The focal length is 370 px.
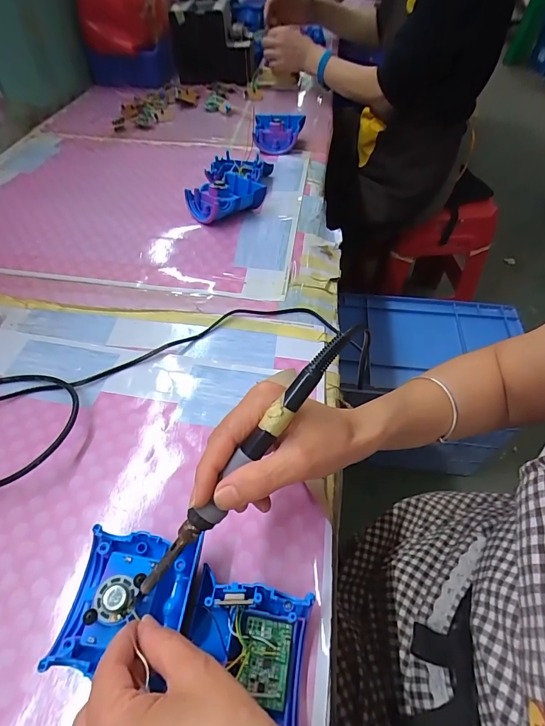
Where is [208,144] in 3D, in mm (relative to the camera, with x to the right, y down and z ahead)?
(-121, -413, 703)

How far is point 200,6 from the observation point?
2.556 feet

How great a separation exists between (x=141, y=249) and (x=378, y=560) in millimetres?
497

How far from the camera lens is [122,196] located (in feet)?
1.899

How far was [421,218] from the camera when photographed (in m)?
1.028

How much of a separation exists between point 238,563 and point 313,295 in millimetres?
316

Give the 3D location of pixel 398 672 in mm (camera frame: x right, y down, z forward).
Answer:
(121, 299, 360)

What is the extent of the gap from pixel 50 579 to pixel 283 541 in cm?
17.6

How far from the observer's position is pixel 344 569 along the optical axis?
1.435ft

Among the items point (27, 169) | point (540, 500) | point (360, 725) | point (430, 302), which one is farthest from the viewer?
point (430, 302)

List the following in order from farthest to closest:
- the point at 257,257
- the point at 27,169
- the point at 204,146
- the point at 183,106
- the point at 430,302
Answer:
1. the point at 430,302
2. the point at 183,106
3. the point at 204,146
4. the point at 27,169
5. the point at 257,257

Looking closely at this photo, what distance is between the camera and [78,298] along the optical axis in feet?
1.510

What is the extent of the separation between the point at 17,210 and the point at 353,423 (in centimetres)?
57.9

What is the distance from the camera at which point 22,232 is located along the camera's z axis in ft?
1.707

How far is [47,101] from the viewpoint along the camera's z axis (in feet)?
2.766

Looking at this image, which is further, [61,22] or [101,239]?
[61,22]

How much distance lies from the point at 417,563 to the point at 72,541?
1.089 feet

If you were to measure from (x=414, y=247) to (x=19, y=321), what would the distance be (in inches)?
40.17

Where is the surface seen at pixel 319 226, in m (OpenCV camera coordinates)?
(0.069, -0.201, 0.548)

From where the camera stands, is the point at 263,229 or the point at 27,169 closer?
the point at 263,229

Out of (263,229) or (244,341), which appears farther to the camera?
(263,229)

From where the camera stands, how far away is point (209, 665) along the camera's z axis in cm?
18.9

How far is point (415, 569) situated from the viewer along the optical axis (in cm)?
38.6
